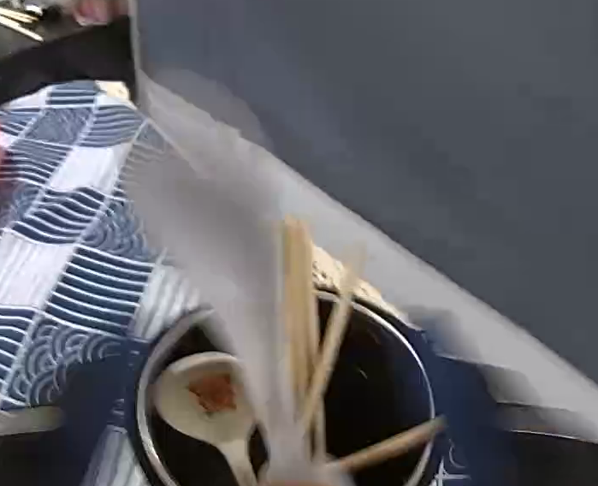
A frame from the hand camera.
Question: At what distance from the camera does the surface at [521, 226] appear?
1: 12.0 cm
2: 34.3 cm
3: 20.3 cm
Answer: 2: 34.3 cm

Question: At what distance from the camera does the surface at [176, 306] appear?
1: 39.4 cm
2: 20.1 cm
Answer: 1: 39.4 cm

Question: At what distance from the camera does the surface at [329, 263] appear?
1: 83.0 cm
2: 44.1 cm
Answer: 2: 44.1 cm

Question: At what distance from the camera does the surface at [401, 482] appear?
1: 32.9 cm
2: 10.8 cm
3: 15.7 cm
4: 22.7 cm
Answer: 3: 15.7 cm

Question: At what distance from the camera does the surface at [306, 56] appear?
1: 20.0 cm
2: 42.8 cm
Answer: 2: 42.8 cm

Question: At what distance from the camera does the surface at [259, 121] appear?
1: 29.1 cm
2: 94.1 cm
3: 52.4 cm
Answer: 3: 52.4 cm

